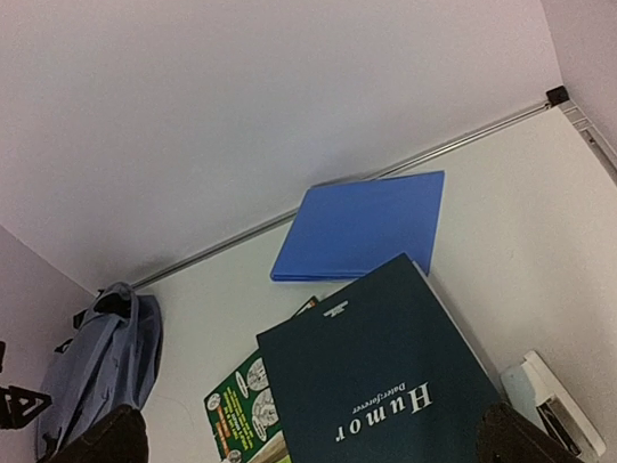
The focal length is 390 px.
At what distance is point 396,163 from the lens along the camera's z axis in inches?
22.95

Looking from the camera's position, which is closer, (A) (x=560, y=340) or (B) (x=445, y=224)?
(A) (x=560, y=340)

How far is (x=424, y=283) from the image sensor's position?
1.071 ft

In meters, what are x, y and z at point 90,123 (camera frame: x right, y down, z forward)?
(-0.357, -0.176, 0.561)

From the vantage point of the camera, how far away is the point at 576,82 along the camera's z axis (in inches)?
15.67

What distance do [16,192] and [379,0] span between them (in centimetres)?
78.9

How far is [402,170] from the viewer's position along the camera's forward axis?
0.565 m

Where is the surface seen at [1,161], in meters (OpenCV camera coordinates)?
(-0.625, -0.142, 0.624)

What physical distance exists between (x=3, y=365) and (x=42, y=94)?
619mm

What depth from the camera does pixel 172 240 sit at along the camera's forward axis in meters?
0.760

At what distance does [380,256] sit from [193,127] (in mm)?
337

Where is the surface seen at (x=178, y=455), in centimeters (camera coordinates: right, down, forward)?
(-17.5, 29.8, 44.7)

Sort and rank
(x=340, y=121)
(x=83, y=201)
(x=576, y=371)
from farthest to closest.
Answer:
1. (x=83, y=201)
2. (x=340, y=121)
3. (x=576, y=371)

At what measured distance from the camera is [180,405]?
0.508 m

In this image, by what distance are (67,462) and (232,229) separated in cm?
67.3

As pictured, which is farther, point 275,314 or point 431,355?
point 275,314

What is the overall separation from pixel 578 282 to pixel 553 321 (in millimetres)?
45

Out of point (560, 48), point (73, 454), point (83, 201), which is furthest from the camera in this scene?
point (83, 201)

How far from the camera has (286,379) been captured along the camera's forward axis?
340 mm

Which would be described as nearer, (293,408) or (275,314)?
(293,408)

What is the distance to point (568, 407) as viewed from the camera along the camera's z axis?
0.731 ft

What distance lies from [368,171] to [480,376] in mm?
405

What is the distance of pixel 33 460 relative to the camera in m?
0.640
